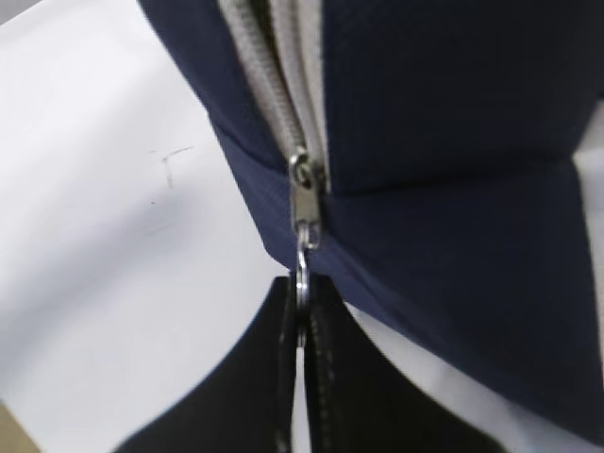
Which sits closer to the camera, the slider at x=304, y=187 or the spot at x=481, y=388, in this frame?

The slider at x=304, y=187 sits closer.

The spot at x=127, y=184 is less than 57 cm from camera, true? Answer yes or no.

Yes.

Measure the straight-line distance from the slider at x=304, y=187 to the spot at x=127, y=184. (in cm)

Roughly 20.7 cm.

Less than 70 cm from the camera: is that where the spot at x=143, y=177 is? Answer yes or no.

Yes.

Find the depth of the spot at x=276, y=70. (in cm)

It's about 8.7 cm away.

